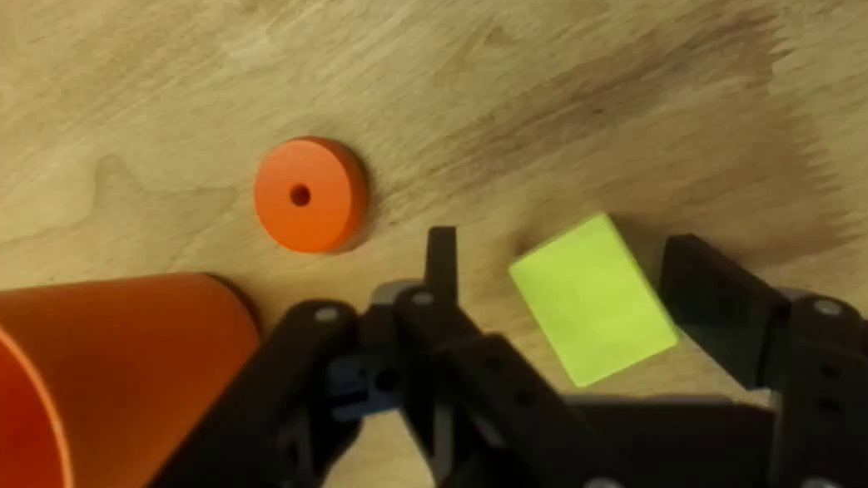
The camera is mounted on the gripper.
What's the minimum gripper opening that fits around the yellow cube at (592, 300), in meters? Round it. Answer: 0.03 m.
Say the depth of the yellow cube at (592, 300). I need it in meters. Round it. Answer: 0.15 m.
